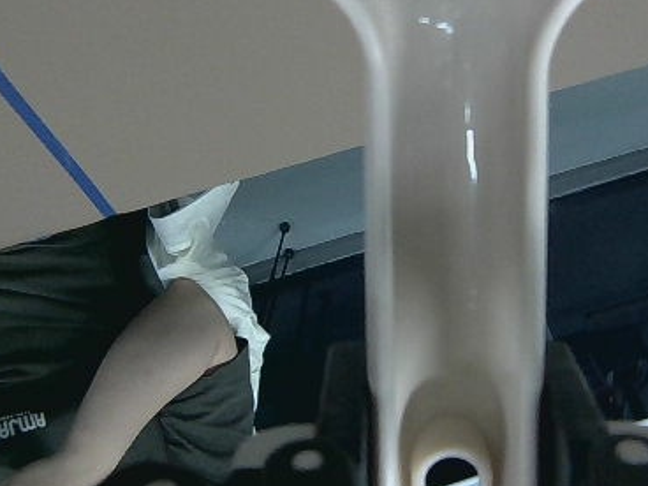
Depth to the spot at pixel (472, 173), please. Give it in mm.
It's about 140 mm away.
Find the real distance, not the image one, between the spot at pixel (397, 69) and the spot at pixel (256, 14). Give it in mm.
My estimate is 366 mm.
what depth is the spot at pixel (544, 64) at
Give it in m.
Roughly 0.140 m.
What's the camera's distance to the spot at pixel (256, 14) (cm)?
48.7 cm or so.
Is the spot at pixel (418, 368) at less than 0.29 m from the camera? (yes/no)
yes
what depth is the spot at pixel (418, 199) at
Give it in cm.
14.1 cm or so.
